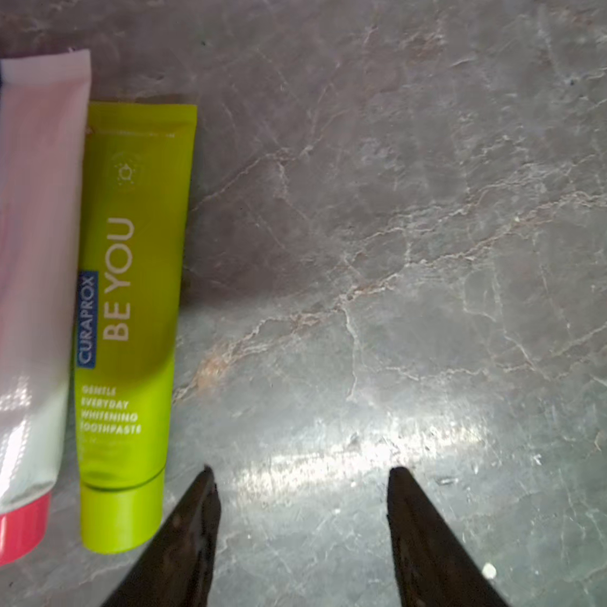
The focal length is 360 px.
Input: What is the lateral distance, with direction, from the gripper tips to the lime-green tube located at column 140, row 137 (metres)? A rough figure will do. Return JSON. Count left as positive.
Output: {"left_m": 0.06}
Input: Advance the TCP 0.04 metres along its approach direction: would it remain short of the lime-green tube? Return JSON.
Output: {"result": true}
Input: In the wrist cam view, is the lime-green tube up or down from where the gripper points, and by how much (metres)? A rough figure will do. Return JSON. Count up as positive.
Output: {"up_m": 0.07}
